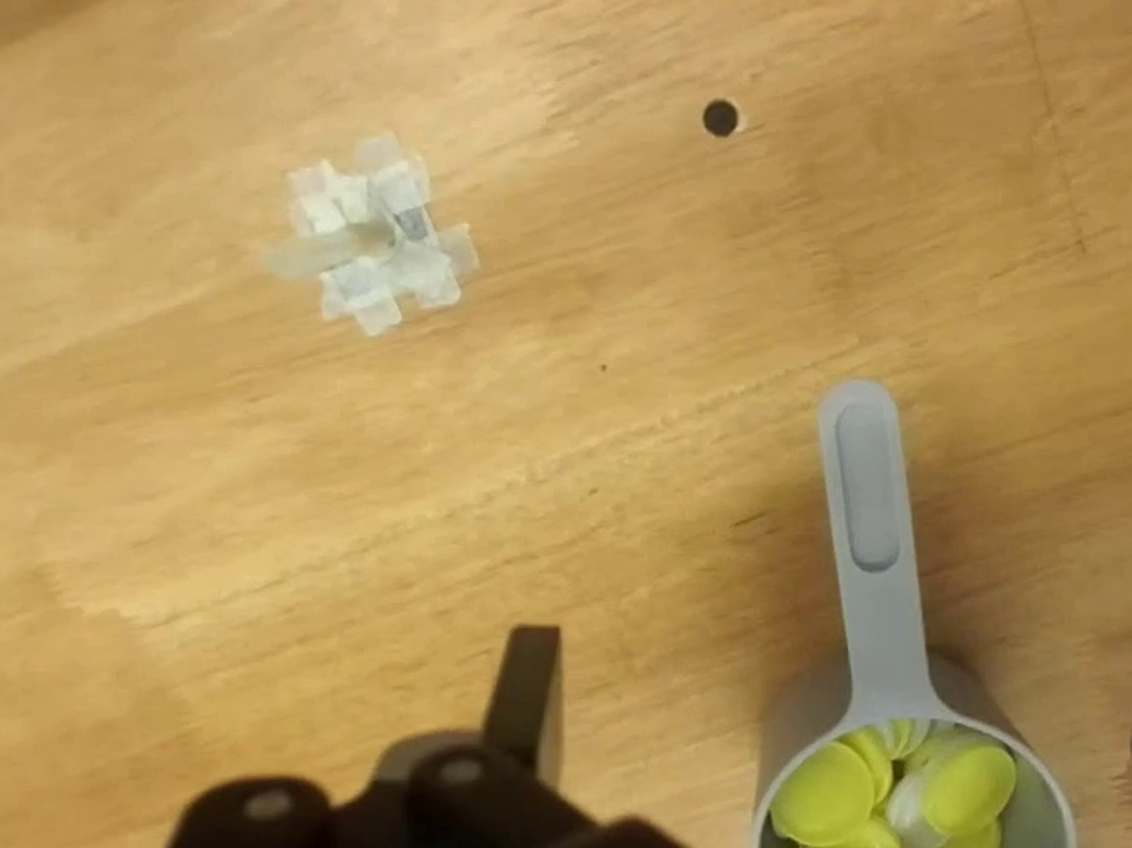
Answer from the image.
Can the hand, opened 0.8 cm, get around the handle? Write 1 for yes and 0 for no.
0
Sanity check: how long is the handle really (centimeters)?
About 8.5 cm
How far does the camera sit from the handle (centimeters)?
About 26.0 cm
